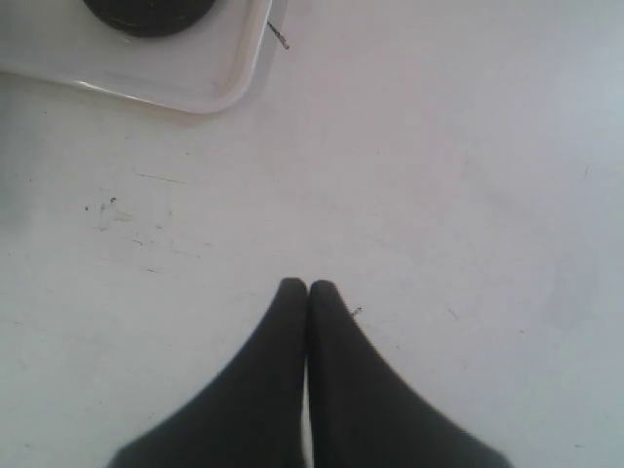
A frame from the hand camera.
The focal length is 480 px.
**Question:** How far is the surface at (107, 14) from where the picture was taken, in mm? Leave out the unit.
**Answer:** 310

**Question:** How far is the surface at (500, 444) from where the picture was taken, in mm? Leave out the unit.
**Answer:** 264

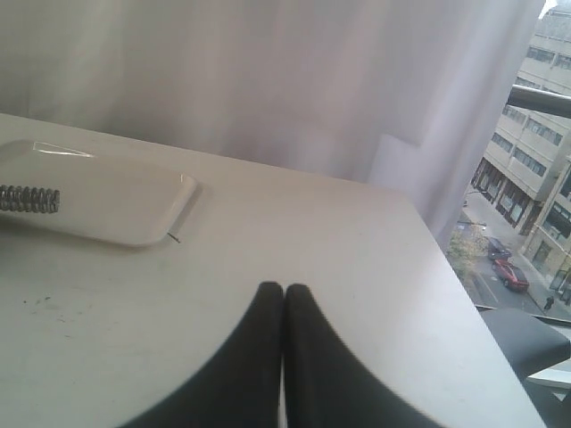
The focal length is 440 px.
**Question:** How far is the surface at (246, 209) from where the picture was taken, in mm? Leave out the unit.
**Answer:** 559

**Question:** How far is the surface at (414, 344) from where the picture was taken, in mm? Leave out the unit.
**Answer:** 384

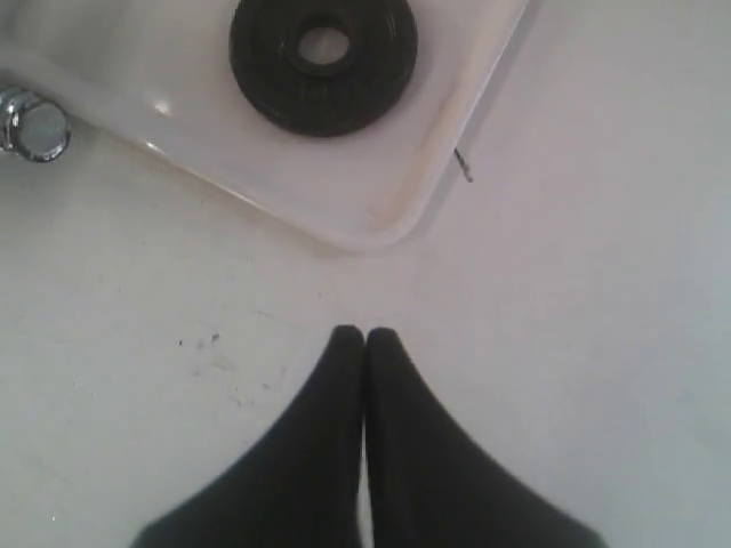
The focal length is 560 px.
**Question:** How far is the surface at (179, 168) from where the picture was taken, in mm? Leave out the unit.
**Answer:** 292

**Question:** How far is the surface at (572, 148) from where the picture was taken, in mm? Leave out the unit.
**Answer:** 279

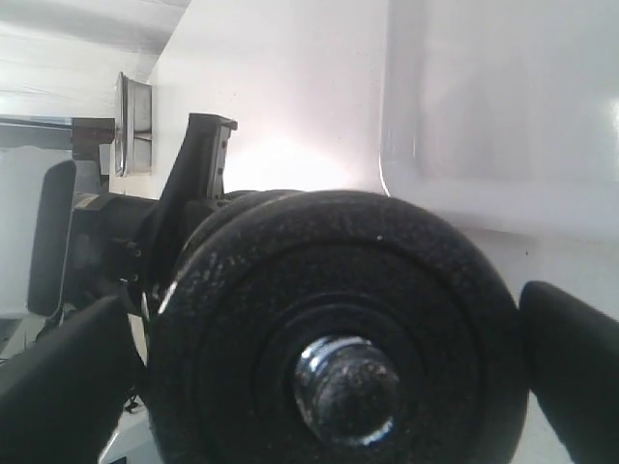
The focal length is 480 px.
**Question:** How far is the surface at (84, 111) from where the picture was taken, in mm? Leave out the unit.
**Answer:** 1746

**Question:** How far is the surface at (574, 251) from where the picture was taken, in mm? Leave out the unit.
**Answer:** 168

